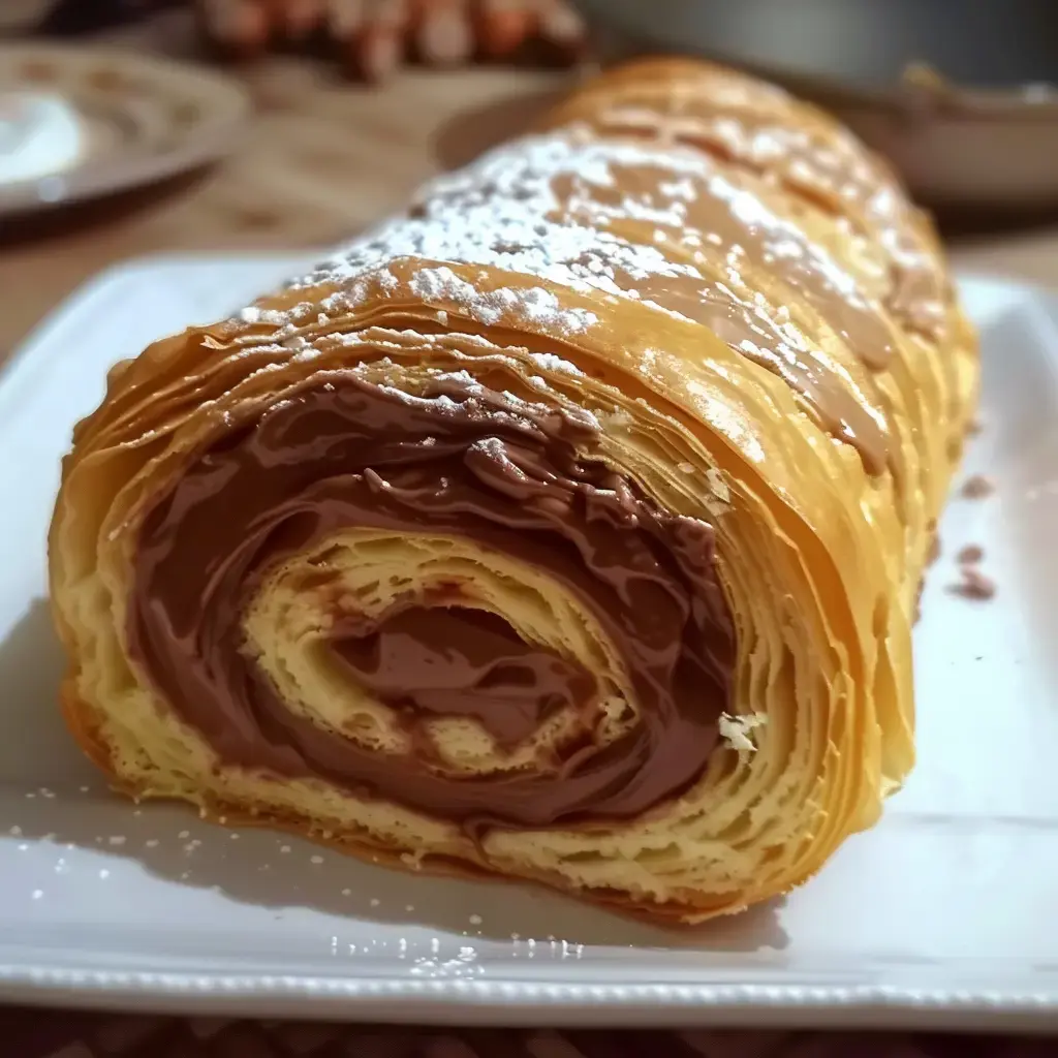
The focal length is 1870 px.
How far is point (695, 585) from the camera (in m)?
0.225
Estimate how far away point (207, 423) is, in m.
0.232
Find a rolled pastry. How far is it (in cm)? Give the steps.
Location: (545, 512)
Endpoints: (82, 741), (958, 303)
Span in the image = sqrt((958 - 82)^2 + (741 - 303)^2) = 979 px
Real span ≈ 12.5 cm
Distance = focal length * real span / span in the image = 1870 * 12.5 / 979 = 23.9 cm
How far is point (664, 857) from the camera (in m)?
0.239
